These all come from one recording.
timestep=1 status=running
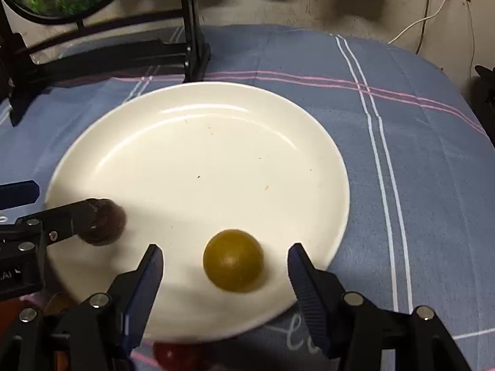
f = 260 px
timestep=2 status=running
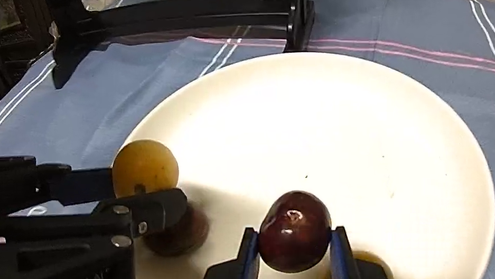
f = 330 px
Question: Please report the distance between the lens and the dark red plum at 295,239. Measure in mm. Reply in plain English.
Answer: About 105mm from the camera.

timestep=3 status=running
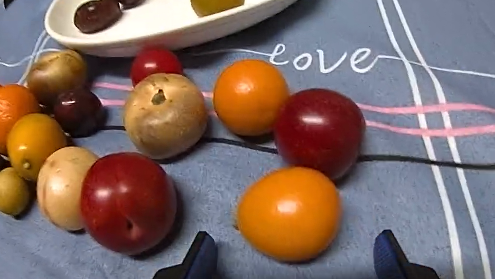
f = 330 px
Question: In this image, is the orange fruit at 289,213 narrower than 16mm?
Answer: no

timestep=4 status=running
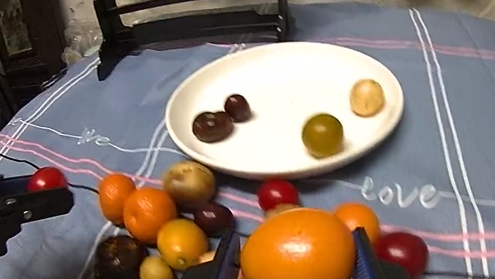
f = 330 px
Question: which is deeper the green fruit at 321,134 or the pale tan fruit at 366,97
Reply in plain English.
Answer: the pale tan fruit

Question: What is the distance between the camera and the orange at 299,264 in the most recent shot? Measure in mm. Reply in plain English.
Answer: Somewhere near 94mm.

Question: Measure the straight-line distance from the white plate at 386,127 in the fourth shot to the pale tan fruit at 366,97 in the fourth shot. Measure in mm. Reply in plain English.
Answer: It comes to 56mm.

